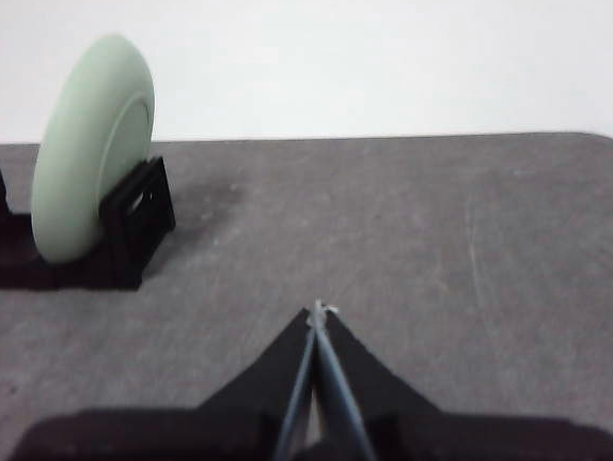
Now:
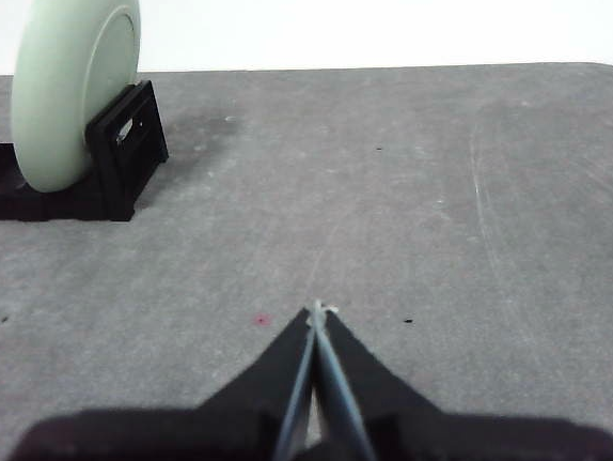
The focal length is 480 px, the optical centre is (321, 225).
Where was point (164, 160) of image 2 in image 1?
[172, 229]
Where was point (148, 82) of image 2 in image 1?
[160, 158]
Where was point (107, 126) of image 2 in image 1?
[120, 201]
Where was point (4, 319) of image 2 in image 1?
[13, 390]
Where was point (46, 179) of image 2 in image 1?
[59, 250]
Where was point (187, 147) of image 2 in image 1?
[194, 215]
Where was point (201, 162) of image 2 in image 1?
[207, 230]
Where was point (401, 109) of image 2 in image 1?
[398, 178]
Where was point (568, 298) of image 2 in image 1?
[564, 371]
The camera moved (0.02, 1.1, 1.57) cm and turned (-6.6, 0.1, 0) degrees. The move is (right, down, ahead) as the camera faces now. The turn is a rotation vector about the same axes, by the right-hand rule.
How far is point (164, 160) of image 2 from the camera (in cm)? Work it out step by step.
In image 1: (172, 229)
Lens distortion: small
With the camera's turn undone = (172, 229) rotated by (6.6, -0.1, 0) degrees = (170, 173)
Parallax in y = 173 - 160 = 13 px
Pixels from centre = 173 - 225 = -52 px
Depth = (focal length * move down - pixels from centre * move ahead) / parallax = (480 * 1.1 - (-52) * 1.57) / 13 = (528 - (-81.64)) / 13 = 609.64 / 13 = 46.9 cm
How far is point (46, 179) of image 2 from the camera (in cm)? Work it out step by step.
In image 1: (59, 250)
Lens distortion: small
With the camera's turn undone = (59, 250) rotated by (6.6, -0.1, 0) degrees = (58, 195)
Parallax in y = 195 - 179 = 16 px
Pixels from centre = 195 - 225 = -30 px
Depth = (focal length * move down - pixels from centre * move ahead) / parallax = (480 * 1.1 - (-30) * 1.57) / 16 = (528 - (-47.1)) / 16 = 575.1 / 16 = 35.9 cm
